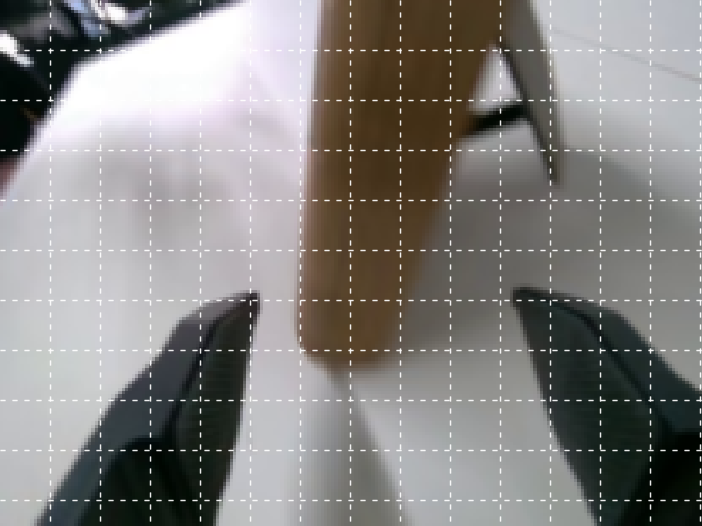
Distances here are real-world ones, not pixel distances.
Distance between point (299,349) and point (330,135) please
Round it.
They're about 3 inches apart.
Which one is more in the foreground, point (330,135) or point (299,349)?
It's point (330,135).
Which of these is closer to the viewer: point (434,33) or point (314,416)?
Point (434,33), by the look of it.
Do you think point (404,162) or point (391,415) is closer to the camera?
point (404,162)
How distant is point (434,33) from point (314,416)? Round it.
Around 4 inches.
